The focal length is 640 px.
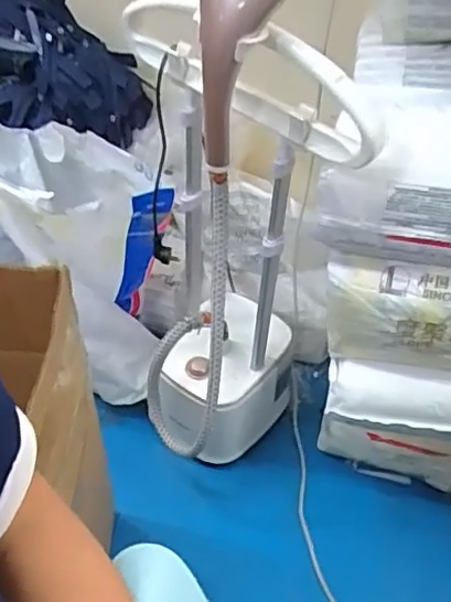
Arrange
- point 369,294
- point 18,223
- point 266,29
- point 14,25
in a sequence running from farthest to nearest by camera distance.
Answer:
1. point 14,25
2. point 18,223
3. point 369,294
4. point 266,29

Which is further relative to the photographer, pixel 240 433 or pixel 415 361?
pixel 240 433

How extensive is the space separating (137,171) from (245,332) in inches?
14.83

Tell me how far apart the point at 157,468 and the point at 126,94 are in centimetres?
76.3

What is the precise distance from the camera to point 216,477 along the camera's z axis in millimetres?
1315

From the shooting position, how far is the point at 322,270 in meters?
1.487

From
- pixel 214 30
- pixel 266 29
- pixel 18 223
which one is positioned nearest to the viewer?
pixel 266 29

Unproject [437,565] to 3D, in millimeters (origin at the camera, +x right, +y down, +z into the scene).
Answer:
(430, 535, 1233)

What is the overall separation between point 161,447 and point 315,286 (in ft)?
1.700

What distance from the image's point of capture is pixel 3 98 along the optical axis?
1300mm

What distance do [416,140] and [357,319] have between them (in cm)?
28.7

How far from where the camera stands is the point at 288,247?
4.741ft

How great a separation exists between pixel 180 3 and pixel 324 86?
206 millimetres

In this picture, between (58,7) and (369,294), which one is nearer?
(369,294)

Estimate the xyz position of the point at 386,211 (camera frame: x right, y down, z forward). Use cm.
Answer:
(23.1, -12.6, 93.4)

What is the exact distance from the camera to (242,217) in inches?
55.89

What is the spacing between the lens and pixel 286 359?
149.3 centimetres

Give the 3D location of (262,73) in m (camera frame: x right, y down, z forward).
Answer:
(0.049, -0.289, 0.863)

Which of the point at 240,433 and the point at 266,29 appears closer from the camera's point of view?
the point at 266,29

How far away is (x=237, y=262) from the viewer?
1395mm

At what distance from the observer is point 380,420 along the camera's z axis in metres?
1.142

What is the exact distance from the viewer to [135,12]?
906 mm

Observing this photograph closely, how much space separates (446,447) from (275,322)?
0.422m
